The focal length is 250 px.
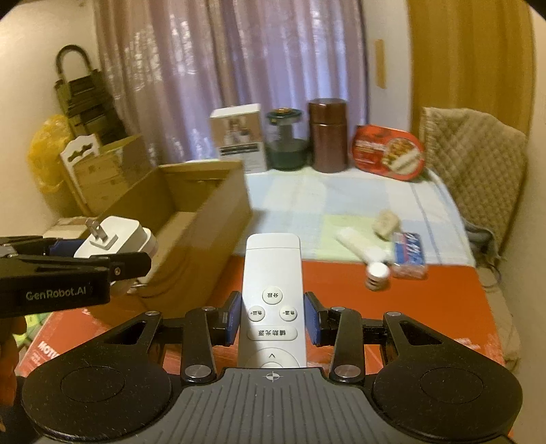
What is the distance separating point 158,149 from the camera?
5.716 ft

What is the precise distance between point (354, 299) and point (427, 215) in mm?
279

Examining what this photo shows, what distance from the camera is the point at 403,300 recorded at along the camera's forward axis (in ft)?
1.09

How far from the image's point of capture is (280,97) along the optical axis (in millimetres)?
1385

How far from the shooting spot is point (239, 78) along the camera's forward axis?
132.0cm

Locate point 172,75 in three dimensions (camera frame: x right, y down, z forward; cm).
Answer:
(-66.7, -107.1, 136.3)

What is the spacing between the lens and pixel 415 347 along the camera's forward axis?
0.06 metres

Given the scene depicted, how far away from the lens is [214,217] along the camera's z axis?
15.05 inches

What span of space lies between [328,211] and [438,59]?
22.15 inches

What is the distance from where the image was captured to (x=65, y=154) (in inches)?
41.72

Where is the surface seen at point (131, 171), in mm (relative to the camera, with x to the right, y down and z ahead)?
(-722, -333, 1145)

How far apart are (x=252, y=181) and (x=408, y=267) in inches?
17.96

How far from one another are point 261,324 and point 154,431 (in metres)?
0.09

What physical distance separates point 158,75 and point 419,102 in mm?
1604

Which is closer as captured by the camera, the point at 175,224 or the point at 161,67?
the point at 175,224

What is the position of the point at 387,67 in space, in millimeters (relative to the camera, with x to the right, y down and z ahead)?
(441, -644, 747)

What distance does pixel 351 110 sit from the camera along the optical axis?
136.6 centimetres

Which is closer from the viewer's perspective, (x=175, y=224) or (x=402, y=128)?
(x=175, y=224)

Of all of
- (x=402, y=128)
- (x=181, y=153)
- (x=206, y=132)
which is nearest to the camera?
(x=402, y=128)

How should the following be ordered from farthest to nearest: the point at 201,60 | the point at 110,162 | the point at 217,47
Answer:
the point at 201,60 > the point at 217,47 > the point at 110,162

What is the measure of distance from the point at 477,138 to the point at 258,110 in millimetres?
643

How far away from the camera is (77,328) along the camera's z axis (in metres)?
0.34

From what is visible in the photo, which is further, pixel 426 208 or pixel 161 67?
pixel 161 67
